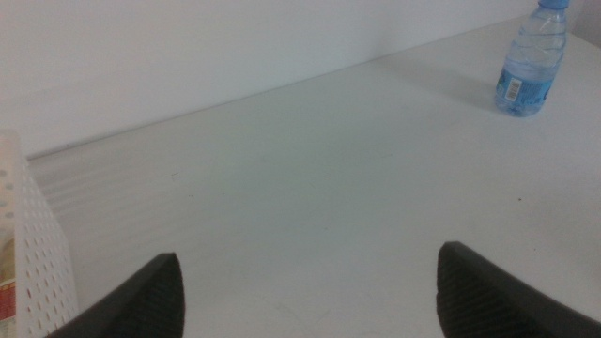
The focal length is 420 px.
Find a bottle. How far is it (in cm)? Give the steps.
Pixel: (532, 60)
Opposite edges: (511, 45), (559, 65)
Size in the image = √((559 - 511)² + (65 - 45)²) = 52 px
Physical size ≈ 6.2 cm
Distance = focal length · physical size / size in the image = 420 · 6.2 / 52 = 50.1 cm
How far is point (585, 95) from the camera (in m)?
0.628
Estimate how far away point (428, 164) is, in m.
0.540
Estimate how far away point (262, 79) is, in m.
0.636
